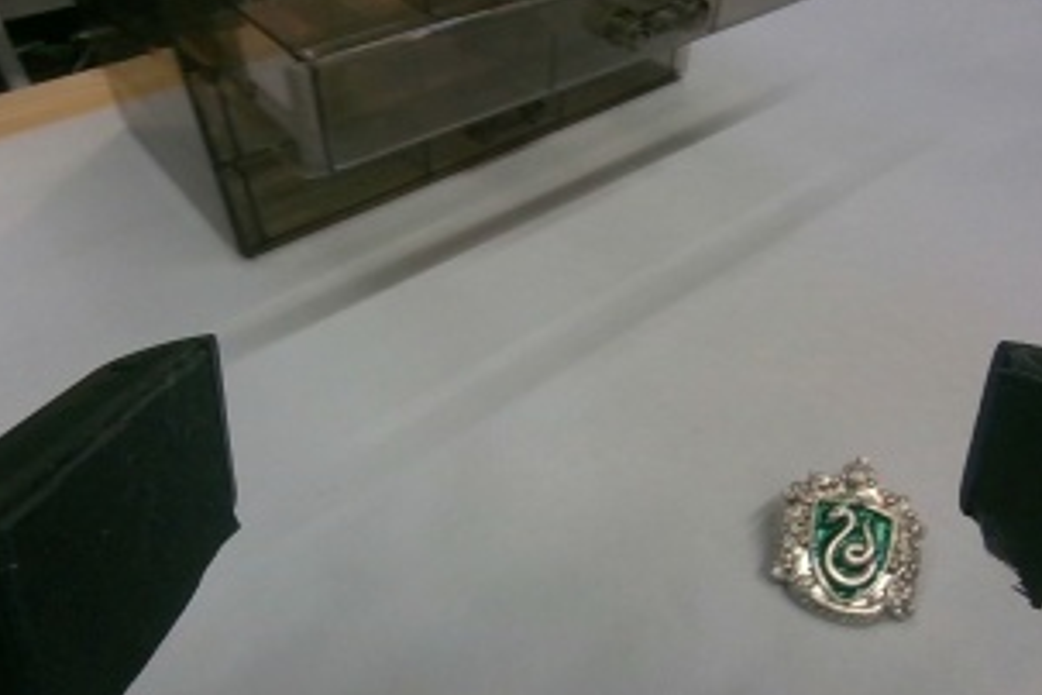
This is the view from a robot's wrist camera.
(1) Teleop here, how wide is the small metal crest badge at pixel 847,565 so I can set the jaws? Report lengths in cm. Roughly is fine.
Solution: ~3cm
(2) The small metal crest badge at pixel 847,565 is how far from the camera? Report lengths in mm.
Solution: ~177mm
